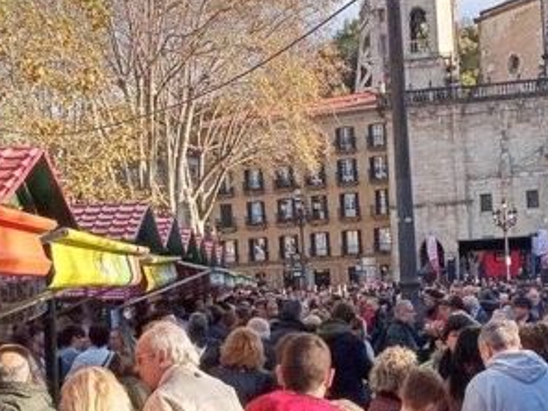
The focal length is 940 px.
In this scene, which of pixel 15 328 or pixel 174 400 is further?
pixel 15 328

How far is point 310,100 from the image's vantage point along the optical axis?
92.9 ft

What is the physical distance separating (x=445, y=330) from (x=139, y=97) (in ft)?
53.4

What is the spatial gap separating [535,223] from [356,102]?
15.9 metres

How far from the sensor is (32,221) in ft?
16.7

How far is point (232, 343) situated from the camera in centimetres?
571

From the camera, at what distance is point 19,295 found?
9237 millimetres

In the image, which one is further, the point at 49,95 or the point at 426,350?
the point at 49,95

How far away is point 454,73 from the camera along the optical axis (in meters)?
60.7

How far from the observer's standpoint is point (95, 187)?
19288mm

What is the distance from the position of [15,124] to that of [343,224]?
174ft

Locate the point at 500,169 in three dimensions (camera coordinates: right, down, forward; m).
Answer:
(14.18, -2.29, 57.93)

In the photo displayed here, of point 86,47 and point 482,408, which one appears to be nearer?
point 482,408

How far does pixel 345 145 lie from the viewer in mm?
66966

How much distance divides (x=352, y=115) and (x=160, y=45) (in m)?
43.8

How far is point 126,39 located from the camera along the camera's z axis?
2300 cm

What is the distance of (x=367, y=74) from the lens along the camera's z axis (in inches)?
2864

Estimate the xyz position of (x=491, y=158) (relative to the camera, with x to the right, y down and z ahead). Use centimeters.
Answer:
(1367, -299, 5833)

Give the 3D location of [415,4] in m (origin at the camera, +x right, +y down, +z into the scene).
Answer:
(8.99, -12.64, 59.78)

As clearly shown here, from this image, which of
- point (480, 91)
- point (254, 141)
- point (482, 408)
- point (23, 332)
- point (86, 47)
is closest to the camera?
point (482, 408)

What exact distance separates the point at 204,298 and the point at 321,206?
4579 centimetres

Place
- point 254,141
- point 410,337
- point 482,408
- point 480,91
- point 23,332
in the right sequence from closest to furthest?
1. point 482,408
2. point 410,337
3. point 23,332
4. point 254,141
5. point 480,91

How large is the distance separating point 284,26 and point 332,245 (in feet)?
141
